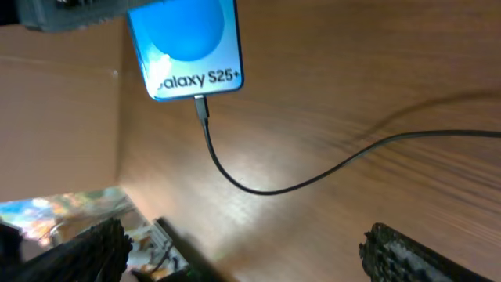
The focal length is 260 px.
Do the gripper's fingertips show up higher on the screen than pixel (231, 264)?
Yes.
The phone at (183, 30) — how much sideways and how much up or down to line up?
Lining the jaws up with the phone at (183, 30) requires a translation of 4.7 cm left and 6.7 cm up.
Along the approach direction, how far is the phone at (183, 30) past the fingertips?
In the pointing direction, the distance still to close between the jaws and the phone at (183, 30) is 12.6 cm.
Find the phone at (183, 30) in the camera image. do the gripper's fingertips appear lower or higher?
The gripper's fingertips are lower in the camera image.
